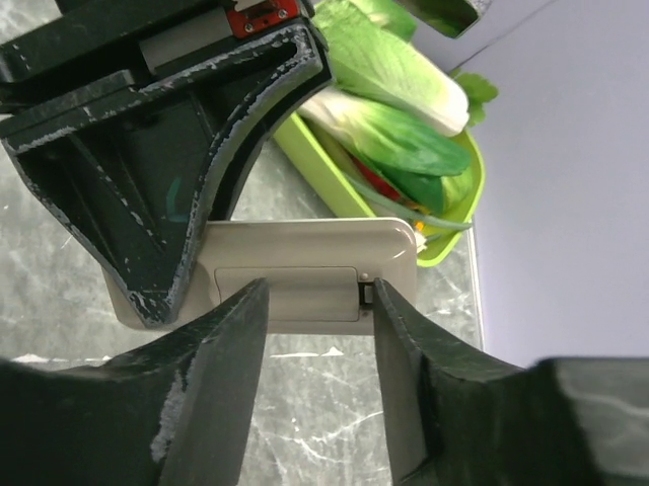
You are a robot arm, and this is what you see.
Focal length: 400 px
How far from the camera would you say the point at column 226, row 333 is, in cm?

9.7 cm from the camera.

What's the as-the-crow-flies distance from the point at column 492, row 300 to the point at column 527, row 145, in cm?

Approximately 26.8 cm.

What is the true 3D distance from the point at column 290, row 385 to the point at column 578, row 24, in cm?

Just about 67.9 cm.

If you measured from the camera, would the point at column 290, row 385 or the point at column 366, row 251 be closer?

The point at column 366, row 251 is nearer.

For the point at column 68, row 61 and the point at column 492, row 300, which is farther from the camera?

The point at column 492, row 300 is the more distant one.

Does the point at column 527, row 145 sit beyond the 140 cm mark from the camera? (yes/no)

No

